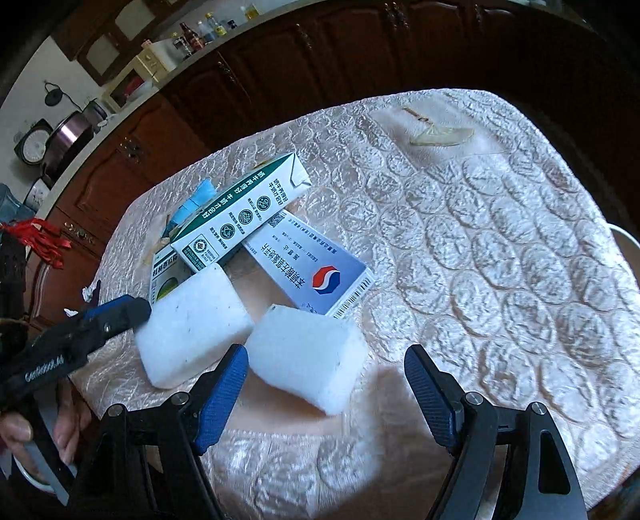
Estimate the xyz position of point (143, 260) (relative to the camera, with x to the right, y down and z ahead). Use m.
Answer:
(-0.266, -0.035, 0.300)

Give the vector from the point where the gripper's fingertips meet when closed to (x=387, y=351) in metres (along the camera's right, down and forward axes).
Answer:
(0.035, 0.001, 0.002)

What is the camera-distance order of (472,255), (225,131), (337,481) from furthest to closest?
1. (225,131)
2. (472,255)
3. (337,481)

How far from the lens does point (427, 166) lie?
7.18 inches

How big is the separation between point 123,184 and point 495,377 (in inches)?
44.18

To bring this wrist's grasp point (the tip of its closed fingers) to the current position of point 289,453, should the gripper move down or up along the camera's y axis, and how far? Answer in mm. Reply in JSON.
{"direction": "down", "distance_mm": 40}

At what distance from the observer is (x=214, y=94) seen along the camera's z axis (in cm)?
88.6

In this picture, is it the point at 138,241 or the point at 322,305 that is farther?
the point at 138,241

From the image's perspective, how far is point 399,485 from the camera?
69 millimetres

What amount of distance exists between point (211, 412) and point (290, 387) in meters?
0.039

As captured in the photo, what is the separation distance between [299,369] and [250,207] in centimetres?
12.1

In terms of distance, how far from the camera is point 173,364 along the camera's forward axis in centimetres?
13.6

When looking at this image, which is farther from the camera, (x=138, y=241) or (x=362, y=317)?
(x=138, y=241)

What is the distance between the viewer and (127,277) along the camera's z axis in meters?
0.302

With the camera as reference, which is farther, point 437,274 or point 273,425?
point 437,274

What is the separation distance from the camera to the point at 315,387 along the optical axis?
97 mm

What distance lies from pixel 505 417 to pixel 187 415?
0.355 feet

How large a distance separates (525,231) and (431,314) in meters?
0.092

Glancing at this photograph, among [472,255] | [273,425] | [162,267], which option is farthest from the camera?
[162,267]

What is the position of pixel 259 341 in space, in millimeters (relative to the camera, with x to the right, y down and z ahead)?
(-33, 30, 125)

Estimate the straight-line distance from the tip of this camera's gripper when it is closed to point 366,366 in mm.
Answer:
25

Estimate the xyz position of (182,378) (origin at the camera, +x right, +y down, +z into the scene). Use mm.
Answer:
(-95, 64, 141)

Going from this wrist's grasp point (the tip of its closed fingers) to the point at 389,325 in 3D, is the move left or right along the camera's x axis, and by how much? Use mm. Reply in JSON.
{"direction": "right", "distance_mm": 38}

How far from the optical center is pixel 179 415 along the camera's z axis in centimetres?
6.3

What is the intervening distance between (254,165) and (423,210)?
0.732ft

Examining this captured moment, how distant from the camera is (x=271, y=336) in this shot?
12.4 cm

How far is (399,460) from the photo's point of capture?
7.8 centimetres
